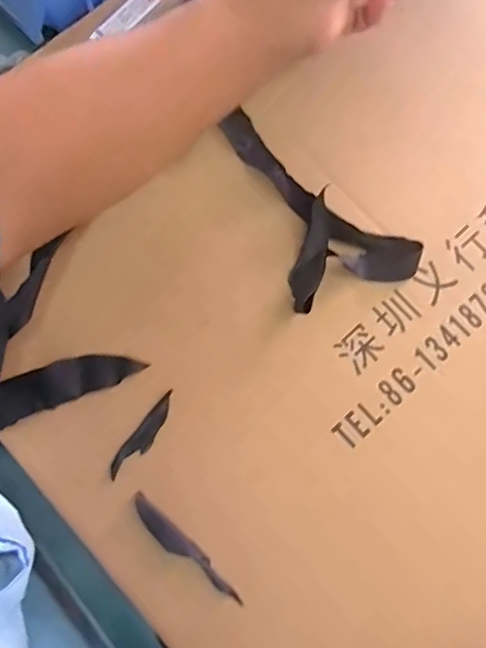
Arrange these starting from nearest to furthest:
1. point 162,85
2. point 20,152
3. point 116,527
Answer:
1. point 20,152
2. point 162,85
3. point 116,527

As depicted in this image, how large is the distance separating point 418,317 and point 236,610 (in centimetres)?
24.5

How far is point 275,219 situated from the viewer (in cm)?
36.9

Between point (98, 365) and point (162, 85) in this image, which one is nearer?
point (162, 85)

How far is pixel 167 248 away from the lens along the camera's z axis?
13.90 inches

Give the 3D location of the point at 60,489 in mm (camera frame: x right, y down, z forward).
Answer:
(-120, 109, 337)

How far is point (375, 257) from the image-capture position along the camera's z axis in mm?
367

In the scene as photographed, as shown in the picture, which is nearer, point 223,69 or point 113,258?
point 223,69

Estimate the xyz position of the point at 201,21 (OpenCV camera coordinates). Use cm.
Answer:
(-2.1, -15.6, 26.4)

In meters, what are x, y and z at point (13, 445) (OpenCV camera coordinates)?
(-0.154, 0.081, 0.341)

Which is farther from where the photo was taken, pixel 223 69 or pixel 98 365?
pixel 98 365

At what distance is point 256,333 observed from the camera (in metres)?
0.360

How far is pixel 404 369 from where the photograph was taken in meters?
0.360

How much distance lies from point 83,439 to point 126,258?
126 millimetres

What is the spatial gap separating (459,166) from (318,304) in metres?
0.159

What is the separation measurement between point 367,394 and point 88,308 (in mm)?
202

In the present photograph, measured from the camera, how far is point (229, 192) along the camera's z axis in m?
0.362

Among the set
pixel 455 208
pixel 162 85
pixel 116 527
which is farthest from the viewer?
pixel 455 208

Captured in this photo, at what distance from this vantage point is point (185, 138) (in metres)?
0.297

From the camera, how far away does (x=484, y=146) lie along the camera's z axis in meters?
0.395

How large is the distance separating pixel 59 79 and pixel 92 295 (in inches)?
5.86

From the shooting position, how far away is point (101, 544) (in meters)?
0.334

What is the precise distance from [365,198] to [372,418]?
164 mm
